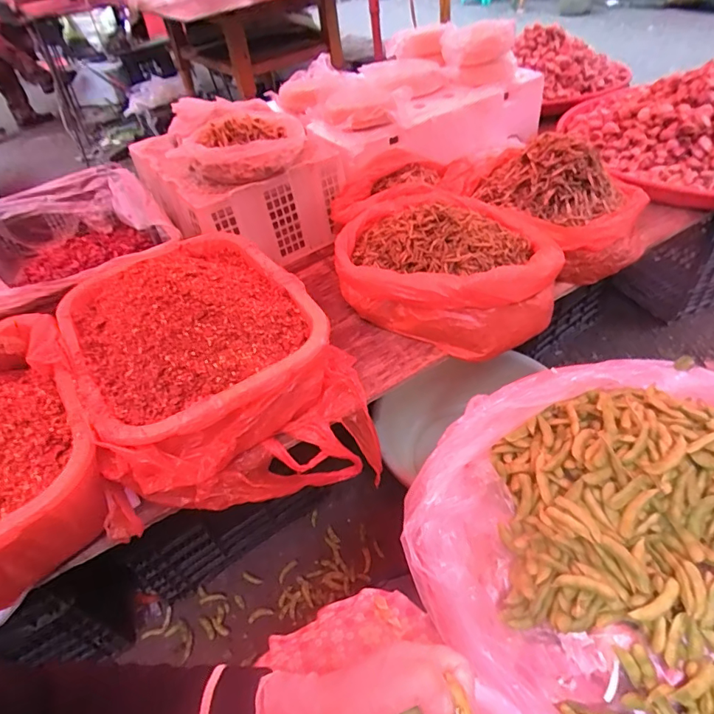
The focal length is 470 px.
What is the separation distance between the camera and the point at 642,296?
1553mm

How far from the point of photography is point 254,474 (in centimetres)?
61.7

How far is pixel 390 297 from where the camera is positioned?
2.390ft

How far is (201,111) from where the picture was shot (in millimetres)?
993

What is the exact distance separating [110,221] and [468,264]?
2.962ft

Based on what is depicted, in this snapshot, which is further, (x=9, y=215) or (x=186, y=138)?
(x=9, y=215)

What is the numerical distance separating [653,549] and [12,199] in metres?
1.337

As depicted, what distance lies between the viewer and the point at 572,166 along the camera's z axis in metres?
0.806

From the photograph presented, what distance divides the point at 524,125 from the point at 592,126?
158 mm

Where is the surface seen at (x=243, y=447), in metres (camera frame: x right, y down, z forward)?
(-0.147, 0.116, 0.599)

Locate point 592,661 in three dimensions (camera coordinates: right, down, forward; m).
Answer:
(0.206, 0.266, 0.407)

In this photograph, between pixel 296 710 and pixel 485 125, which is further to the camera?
pixel 485 125

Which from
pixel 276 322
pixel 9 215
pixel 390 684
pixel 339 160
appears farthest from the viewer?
pixel 9 215

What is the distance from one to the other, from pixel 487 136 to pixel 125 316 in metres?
0.937

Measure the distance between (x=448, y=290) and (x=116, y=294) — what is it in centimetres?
46.9

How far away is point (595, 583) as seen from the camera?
0.409m

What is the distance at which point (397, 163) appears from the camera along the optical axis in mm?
972

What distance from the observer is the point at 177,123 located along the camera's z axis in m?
1.027

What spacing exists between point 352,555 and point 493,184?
80.8cm

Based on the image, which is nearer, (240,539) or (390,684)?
(390,684)

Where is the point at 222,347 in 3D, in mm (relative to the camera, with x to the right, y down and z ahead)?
(-164, -11, 567)

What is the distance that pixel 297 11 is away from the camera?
203.5 cm

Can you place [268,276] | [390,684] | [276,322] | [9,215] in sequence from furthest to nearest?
[9,215], [268,276], [276,322], [390,684]
